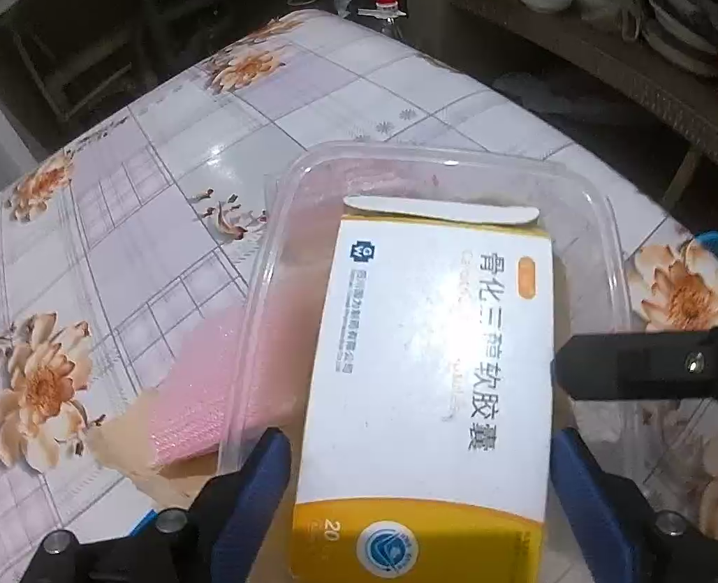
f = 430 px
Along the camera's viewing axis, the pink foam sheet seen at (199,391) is 0.17 m out.
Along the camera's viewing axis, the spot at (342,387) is 0.13 m out.
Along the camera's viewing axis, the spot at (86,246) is 0.32 m out.
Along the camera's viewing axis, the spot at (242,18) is 1.05 m out.
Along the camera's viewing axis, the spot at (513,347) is 0.12 m out.
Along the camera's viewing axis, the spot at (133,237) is 0.31 m out.
